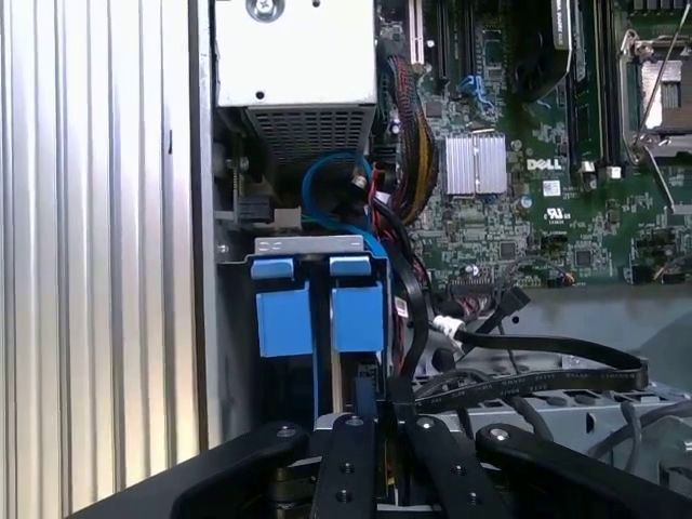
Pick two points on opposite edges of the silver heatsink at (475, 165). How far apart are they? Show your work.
Physical size ≈ 4.3 cm
Endpoints: (475, 134), (475, 194)
Apparent size = 194 − 134 = 60 px
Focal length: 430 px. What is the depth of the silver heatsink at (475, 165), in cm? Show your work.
Distance from the camera = focal length × physical size / apparent size = 430 × 4.3 / 60 = 30.8 cm
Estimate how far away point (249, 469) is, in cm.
9.7
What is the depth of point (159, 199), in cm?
32.5
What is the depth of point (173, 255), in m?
0.325
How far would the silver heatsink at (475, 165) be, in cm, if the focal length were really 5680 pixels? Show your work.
Distance from the camera = focal length × physical size / apparent size = 5680 × 4.3 / 60 = 407.1 cm
